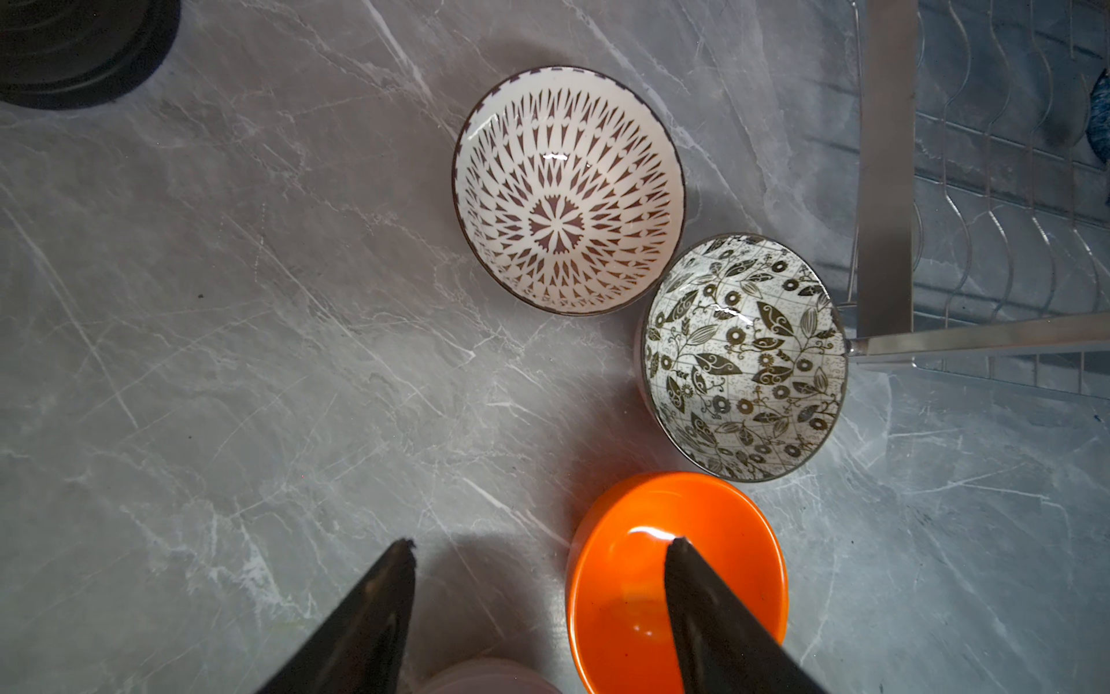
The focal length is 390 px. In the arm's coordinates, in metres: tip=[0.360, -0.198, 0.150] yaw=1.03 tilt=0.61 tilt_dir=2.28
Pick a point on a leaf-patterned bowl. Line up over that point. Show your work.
Leaf-patterned bowl: at (742, 360)
Where the gripper would land: (494, 459)
Gap right in the picture ≈ 0.151 m
Gap up in the picture ≈ 0.053 m
Picture right, in the arm's axes = (cos(yaw), sin(yaw)) = (cos(1.03), sin(1.03)) = (0.515, 0.857)
Picture up, in the arm's axes = (-sin(yaw), cos(yaw)) = (-0.857, 0.515)
Move = gap right * picture right + gap up * picture up = 0.151 * (0.515, 0.857) + 0.053 * (-0.857, 0.515) = (0.032, 0.157) m
Goal = tip + move = (0.360, -0.198) + (0.032, 0.157) = (0.392, -0.041) m
Length of the move = sqrt(0.032^2 + 0.157^2) = 0.160 m
Already lined up (within 0.02 m)? 0.160 >= 0.02, so no
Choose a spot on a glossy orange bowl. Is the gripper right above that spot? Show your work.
Glossy orange bowl: at (661, 507)
Where the gripper would land: (494, 459)
Gap right in the picture ≈ 0.085 m
Gap up in the picture ≈ -0.020 m
Picture right, in the arm's axes = (cos(yaw), sin(yaw)) = (cos(1.03), sin(1.03)) = (0.515, 0.857)
Picture up, in the arm's axes = (-sin(yaw), cos(yaw)) = (-0.857, 0.515)
Move = gap right * picture right + gap up * picture up = 0.085 * (0.515, 0.857) + (-0.020) * (-0.857, 0.515) = (0.061, 0.063) m
Goal = tip + move = (0.360, -0.198) + (0.061, 0.063) = (0.421, -0.135) m
Length of the move = sqrt(0.061^2 + 0.063^2) = 0.088 m
Lined up (within 0.02 m)? 0.088 >= 0.02, so no
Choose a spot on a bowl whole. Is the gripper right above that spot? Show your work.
Bowl whole: at (568, 186)
Where the gripper would land: (494, 459)
Gap right in the picture ≈ 0.040 m
Gap up in the picture ≈ 0.148 m
Picture right, in the arm's axes = (cos(yaw), sin(yaw)) = (cos(1.03), sin(1.03)) = (0.515, 0.857)
Picture up, in the arm's axes = (-sin(yaw), cos(yaw)) = (-0.857, 0.515)
Move = gap right * picture right + gap up * picture up = 0.040 * (0.515, 0.857) + 0.148 * (-0.857, 0.515) = (-0.106, 0.110) m
Goal = tip + move = (0.360, -0.198) + (-0.106, 0.110) = (0.254, -0.088) m
Length of the move = sqrt((-0.106)^2 + 0.110^2) = 0.153 m
Lined up (within 0.02 m)? 0.153 >= 0.02, so no
